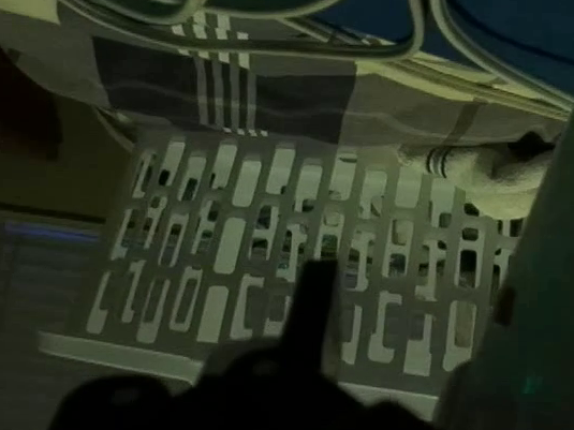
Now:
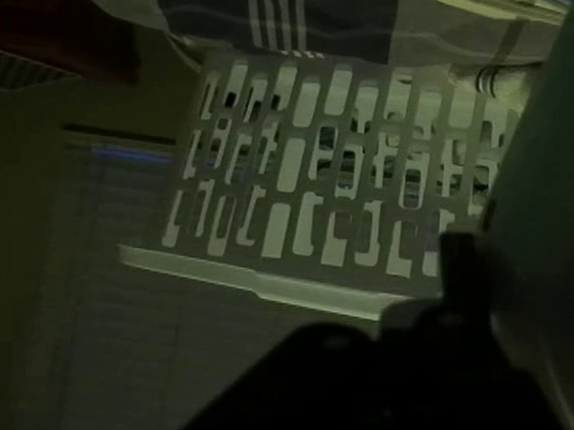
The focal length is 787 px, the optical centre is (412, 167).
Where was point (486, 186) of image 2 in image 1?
[430, 265]
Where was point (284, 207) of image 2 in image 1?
[222, 290]
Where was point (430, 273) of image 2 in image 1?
[374, 358]
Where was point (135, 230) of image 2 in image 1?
[55, 314]
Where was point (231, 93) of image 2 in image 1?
[165, 171]
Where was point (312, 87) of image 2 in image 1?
[253, 165]
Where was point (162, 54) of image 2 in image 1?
[86, 129]
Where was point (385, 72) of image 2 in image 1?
[330, 151]
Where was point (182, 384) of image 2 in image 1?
out of view
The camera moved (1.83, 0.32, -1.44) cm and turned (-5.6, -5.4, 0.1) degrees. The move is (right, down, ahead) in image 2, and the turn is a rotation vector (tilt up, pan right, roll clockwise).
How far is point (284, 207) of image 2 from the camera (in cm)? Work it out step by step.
Match in image 1: (222, 290)
Lens distortion: small
With the camera's turn undone = (222, 290) rotated by (5.6, 5.4, -0.1) degrees = (301, 211)
Disparity in x = 301 - 284 = 17 px
Pixels from centre = 301 - 412 = -111 px
Depth = (focal length × move right - pixels from centre × move ahead) / disparity = (787 × 1.83 - (-111) × (-1.44)) / 17 = (1440.21 - 159.84) / 17 = 1280.37 / 17 = 75.3 cm
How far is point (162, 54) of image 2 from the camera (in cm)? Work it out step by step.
Match in image 1: (86, 129)
Lens distortion: small
With the camera's turn undone = (86, 129) rotated by (5.6, 5.4, -0.1) degrees = (167, 54)
Disparity in x = 167 - 162 = 5 px, too small to triangulate
Estimated depth ≈ 193.4 cm
